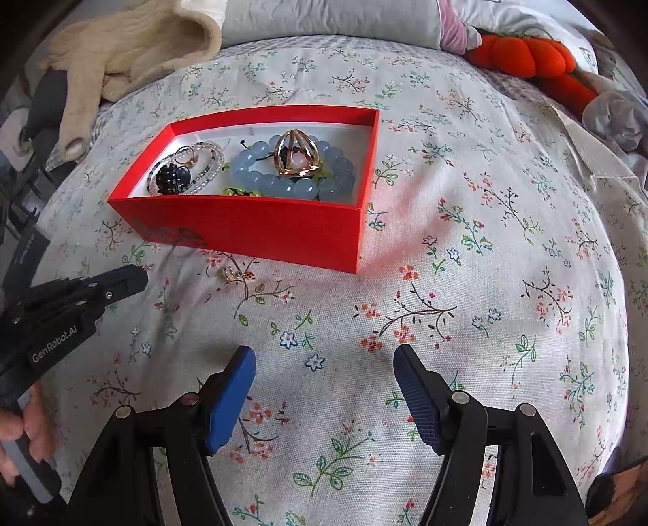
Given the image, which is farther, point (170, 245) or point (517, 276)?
point (170, 245)

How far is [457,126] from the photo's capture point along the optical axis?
0.228 m

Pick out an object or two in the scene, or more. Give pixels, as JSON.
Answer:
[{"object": "beige blanket", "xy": [134, 49]}, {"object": "orange plush", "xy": [523, 53]}]

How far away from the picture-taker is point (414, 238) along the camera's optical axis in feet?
0.496

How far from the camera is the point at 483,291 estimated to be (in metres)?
0.133

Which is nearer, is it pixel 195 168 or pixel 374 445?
pixel 374 445

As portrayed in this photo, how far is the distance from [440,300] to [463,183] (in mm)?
110

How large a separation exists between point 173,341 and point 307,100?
29.9 cm

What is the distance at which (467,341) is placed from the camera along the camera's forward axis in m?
0.121

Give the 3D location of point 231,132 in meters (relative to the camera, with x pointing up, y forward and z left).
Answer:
(0.114, 0.152, 0.070)

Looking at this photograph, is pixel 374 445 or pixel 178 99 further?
pixel 178 99

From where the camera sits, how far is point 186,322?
134 mm

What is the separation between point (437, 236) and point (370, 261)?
0.049 meters

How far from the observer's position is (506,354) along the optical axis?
0.115 m

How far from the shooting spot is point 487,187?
0.555 feet

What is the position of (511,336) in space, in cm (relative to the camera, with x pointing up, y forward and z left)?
(-3.1, 11.8, -11.3)

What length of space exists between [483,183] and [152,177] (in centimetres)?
27.0

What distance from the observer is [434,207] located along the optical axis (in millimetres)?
162
